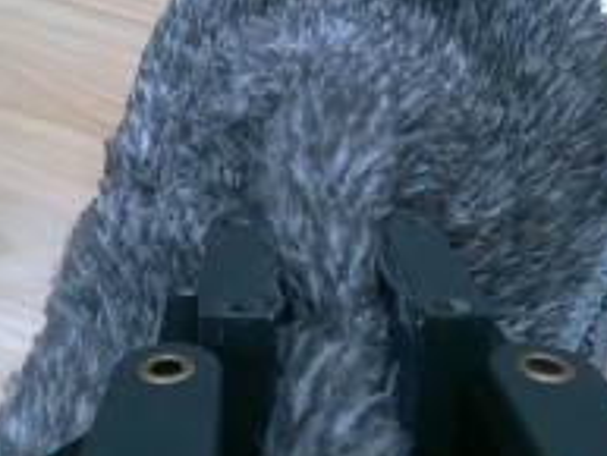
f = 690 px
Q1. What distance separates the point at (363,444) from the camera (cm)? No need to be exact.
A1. 8cm

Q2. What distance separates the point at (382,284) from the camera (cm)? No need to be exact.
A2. 9cm

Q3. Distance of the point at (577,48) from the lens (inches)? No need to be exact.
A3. 7in

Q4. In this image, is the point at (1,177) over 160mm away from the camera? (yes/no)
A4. yes

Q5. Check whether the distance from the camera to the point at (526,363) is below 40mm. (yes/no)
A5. no

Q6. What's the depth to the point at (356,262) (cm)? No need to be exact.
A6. 9cm

